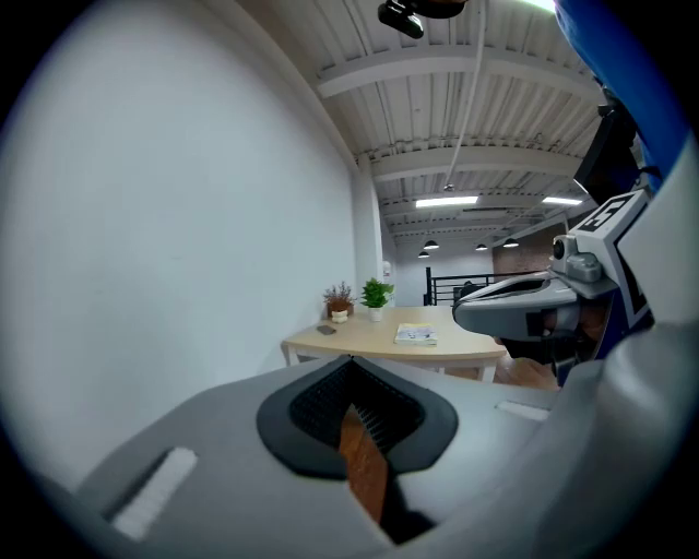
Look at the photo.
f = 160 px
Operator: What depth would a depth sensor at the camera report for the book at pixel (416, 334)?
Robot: about 74.0 cm
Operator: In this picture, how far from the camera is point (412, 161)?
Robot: about 217.2 cm
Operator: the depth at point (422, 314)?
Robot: about 115.4 cm
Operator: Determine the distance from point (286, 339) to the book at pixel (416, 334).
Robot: about 67.4 cm
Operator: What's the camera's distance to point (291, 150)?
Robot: about 91.5 cm
